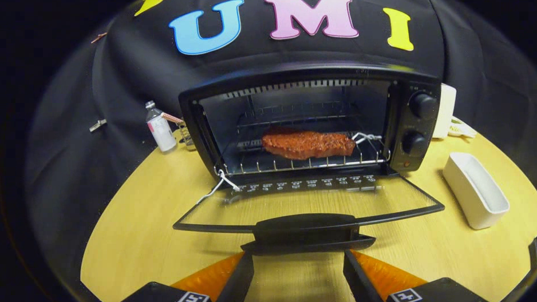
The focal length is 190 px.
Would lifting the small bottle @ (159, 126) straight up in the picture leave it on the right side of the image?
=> No
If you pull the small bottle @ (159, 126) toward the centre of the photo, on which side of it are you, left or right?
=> Right
